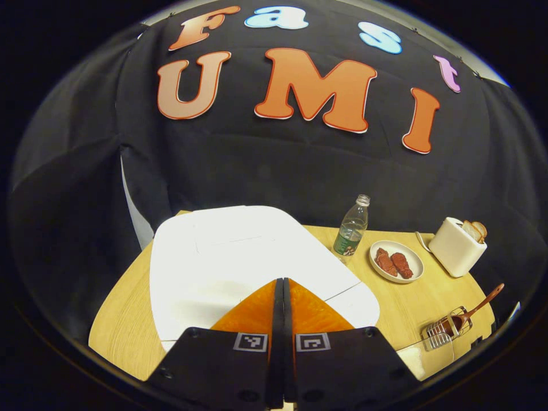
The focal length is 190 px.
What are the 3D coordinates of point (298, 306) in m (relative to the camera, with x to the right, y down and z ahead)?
(0.016, 0.076, 0.103)

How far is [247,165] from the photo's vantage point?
0.597 m

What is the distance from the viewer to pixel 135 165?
2.125ft

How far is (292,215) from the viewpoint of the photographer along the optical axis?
68.4cm

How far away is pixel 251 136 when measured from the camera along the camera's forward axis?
1.771ft

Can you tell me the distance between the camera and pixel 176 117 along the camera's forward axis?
52.2cm

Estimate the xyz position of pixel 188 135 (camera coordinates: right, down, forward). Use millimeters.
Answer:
(-309, -285, 560)

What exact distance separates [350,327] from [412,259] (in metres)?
0.588

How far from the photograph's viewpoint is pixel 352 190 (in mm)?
601

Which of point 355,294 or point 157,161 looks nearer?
point 355,294

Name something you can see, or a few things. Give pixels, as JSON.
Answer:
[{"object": "spoon", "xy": [492, 294]}, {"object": "white rice cooker", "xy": [234, 257]}]

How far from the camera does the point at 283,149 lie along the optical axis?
21.69 inches

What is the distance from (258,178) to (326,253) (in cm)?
43.2

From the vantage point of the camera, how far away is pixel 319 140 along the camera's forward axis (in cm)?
52.1

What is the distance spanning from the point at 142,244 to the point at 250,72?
3.647 feet

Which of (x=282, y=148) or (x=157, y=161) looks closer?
(x=282, y=148)

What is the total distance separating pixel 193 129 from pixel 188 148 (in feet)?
0.275

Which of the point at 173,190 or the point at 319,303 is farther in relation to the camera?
the point at 173,190
